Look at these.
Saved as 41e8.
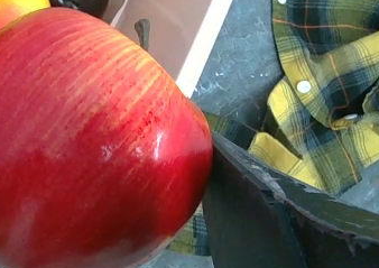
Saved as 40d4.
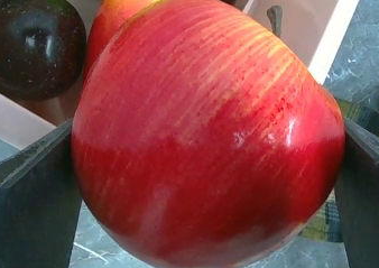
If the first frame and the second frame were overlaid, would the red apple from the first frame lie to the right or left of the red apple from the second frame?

Left.

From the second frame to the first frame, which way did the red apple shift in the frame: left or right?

Left.

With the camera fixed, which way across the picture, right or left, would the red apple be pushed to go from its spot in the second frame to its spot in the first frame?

Left.

